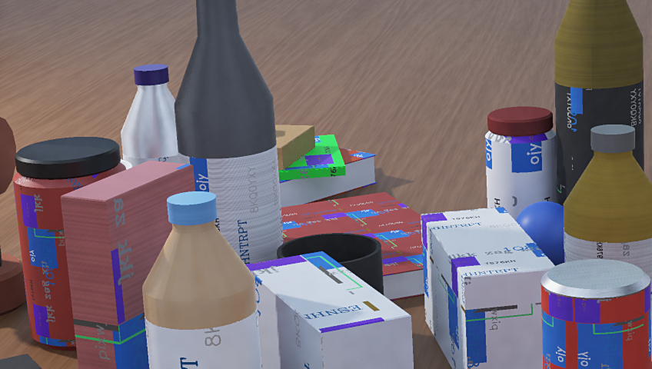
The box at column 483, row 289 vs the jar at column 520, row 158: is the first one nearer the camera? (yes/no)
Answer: Yes
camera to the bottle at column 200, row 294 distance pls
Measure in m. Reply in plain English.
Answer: Close to 0.958 m.
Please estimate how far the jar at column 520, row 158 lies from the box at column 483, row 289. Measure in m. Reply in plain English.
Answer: My estimate is 0.332 m.
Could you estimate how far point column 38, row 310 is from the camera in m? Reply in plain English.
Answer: Depth: 1.243 m.
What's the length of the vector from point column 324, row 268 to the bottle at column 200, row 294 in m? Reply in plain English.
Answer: Around 0.160 m, point to point.
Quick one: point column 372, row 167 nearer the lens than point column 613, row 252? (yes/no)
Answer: No
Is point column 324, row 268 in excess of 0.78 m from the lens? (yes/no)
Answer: Yes
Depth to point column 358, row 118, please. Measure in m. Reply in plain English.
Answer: The depth is 1.976 m.
